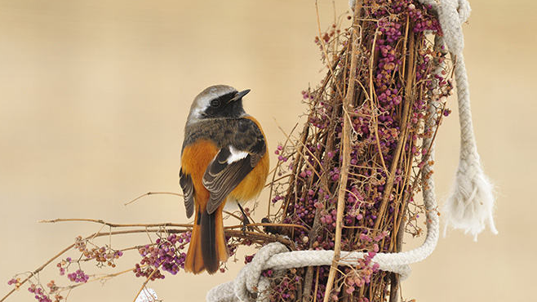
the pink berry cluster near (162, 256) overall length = 43 millimeters
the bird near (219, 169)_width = 62 millimeters
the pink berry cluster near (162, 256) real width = 24 millimeters
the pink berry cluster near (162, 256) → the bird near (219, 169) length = 93 millimeters
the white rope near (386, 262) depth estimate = 532 millimeters
